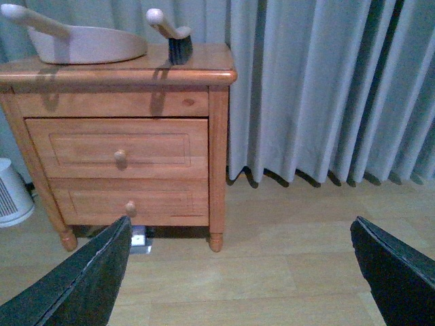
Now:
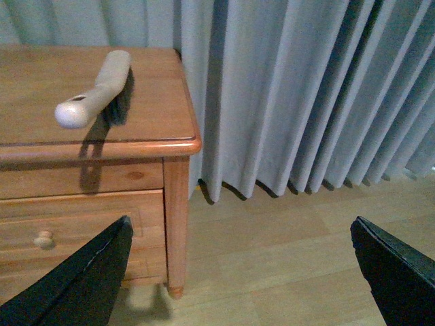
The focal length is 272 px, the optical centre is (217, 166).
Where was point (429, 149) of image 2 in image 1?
out of view
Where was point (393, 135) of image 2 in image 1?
out of view
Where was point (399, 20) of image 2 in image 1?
out of view
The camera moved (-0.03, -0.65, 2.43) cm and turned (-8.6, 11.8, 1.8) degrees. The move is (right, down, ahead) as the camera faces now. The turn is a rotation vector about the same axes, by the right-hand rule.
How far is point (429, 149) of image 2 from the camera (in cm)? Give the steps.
Same point in image 1: out of view, so can't triangulate
Estimated depth ≈ 104.5 cm
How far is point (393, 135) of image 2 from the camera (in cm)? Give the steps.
Same point in image 1: out of view, so can't triangulate
Estimated depth ≈ 92.3 cm
